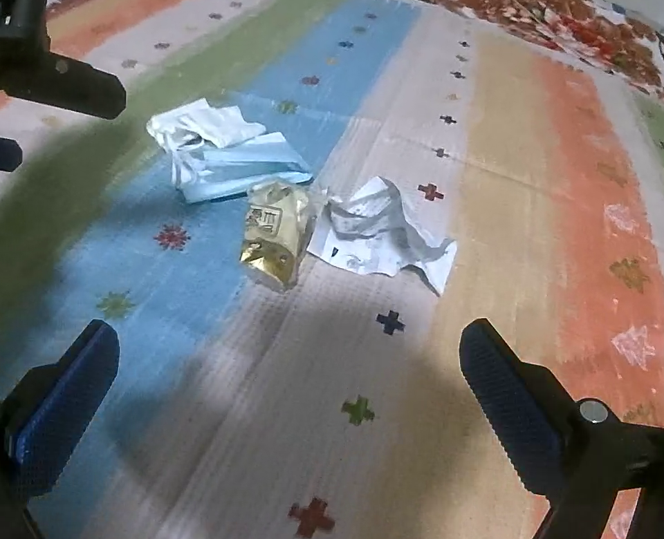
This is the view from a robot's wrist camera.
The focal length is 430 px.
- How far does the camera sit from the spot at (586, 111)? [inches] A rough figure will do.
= 18
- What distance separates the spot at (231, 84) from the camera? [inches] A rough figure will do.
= 15
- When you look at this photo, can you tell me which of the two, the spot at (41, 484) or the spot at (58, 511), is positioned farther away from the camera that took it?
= spot at (58, 511)
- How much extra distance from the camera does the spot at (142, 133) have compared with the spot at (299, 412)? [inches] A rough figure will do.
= 5
